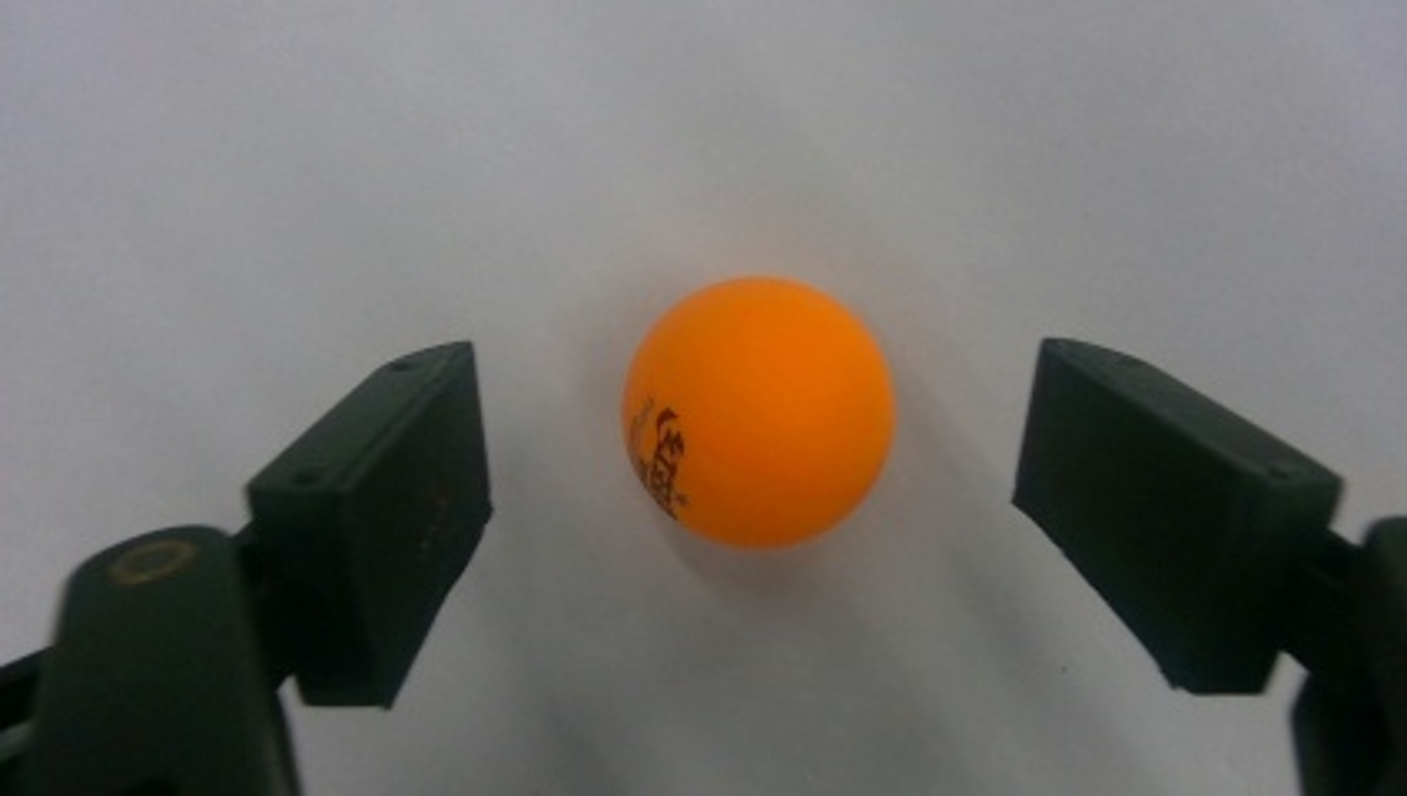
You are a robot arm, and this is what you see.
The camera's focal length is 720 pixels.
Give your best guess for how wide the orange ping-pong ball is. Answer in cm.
I'd estimate 3.8 centimetres.
